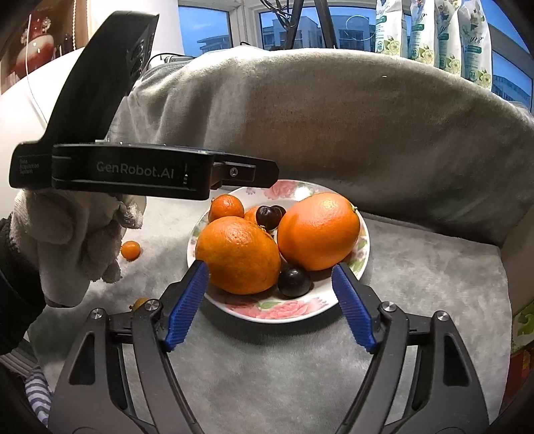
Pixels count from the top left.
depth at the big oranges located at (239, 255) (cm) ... 13.9
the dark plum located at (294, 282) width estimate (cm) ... 2.9
